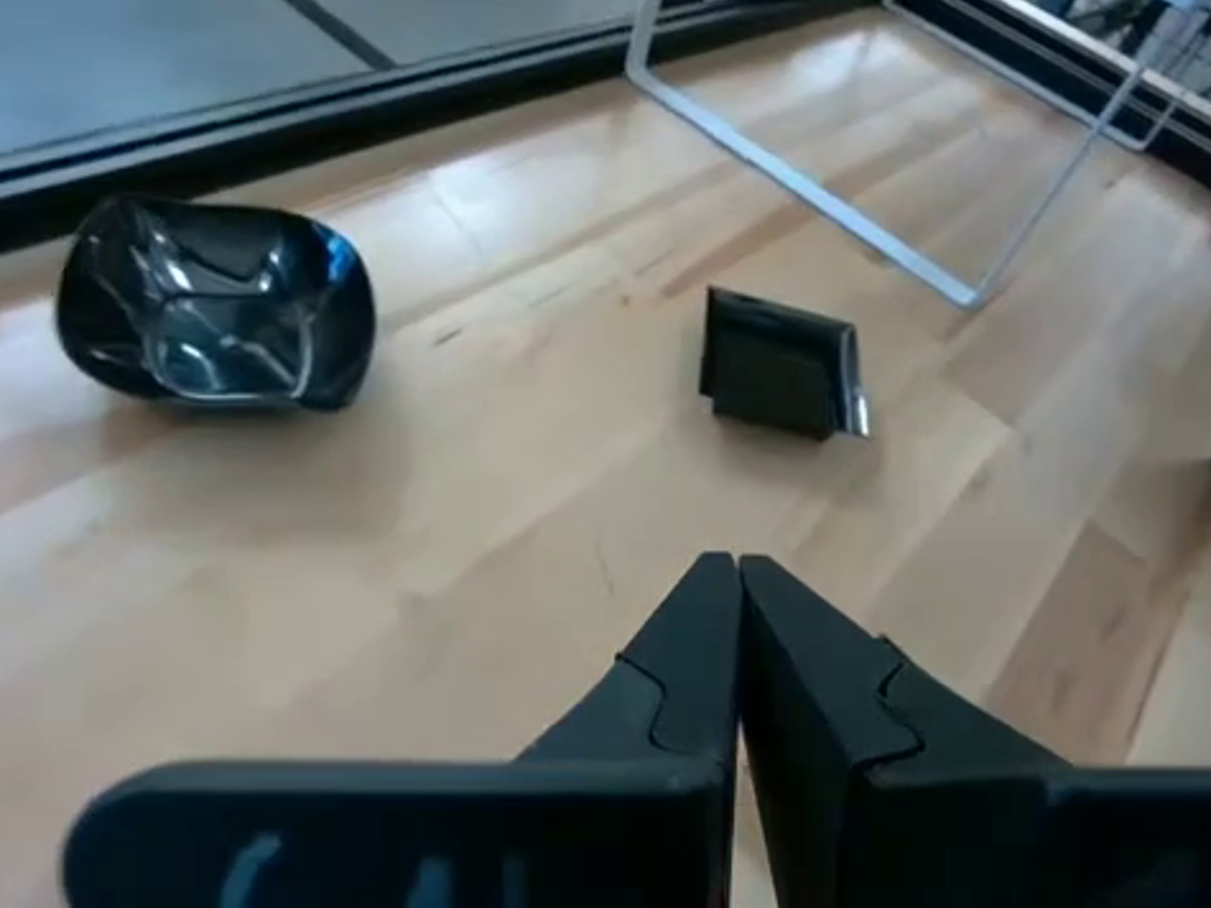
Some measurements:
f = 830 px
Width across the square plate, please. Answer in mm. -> 61 millimetres
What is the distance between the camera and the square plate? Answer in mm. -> 319 millimetres
